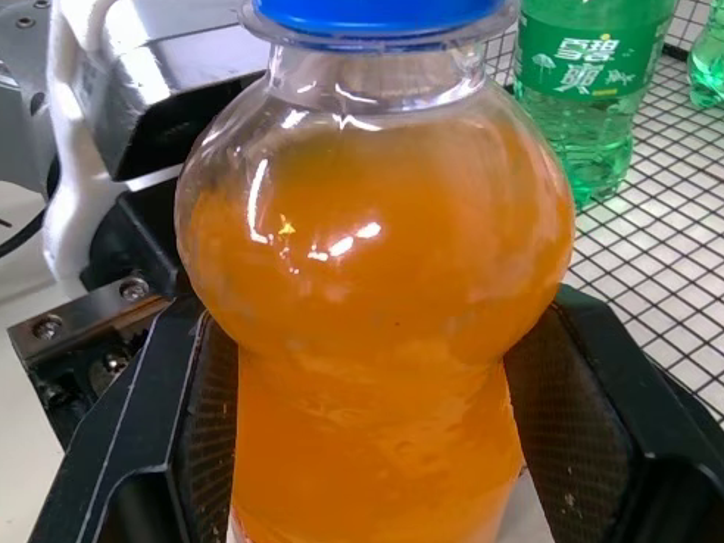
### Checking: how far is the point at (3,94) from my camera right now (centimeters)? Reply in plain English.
The depth of the point at (3,94) is 16.1 cm.

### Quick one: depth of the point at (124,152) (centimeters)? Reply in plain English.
Along the camera's viewing axis, the point at (124,152) is 9.7 cm out.

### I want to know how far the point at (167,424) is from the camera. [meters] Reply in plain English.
The depth of the point at (167,424) is 0.062 m.

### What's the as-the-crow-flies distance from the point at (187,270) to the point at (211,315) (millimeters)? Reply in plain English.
The distance of the point at (187,270) from the point at (211,315) is about 7 mm.

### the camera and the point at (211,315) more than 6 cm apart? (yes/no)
Yes

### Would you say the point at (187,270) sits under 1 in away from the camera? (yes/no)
No

